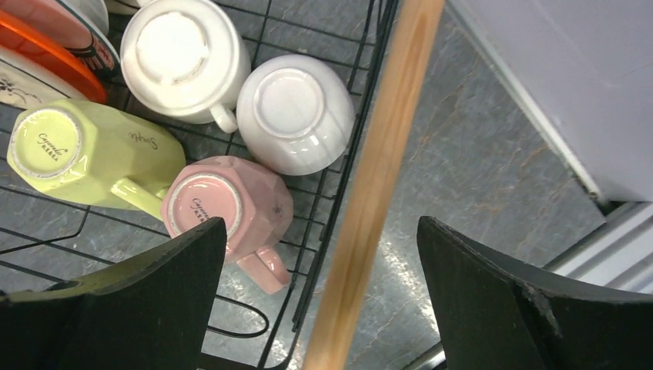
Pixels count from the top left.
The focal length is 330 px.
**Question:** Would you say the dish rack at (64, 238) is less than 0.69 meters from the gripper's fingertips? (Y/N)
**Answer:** Y.

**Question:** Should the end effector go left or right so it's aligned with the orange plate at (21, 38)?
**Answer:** Left, I think.

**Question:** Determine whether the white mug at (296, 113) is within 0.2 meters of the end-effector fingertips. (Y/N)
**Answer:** Y.

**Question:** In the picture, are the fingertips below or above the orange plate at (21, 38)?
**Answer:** In the picture, the fingertips are below the orange plate at (21, 38).

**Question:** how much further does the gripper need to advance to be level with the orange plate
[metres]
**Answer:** About 0.152 meters.

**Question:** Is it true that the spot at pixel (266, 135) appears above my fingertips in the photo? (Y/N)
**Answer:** Y.

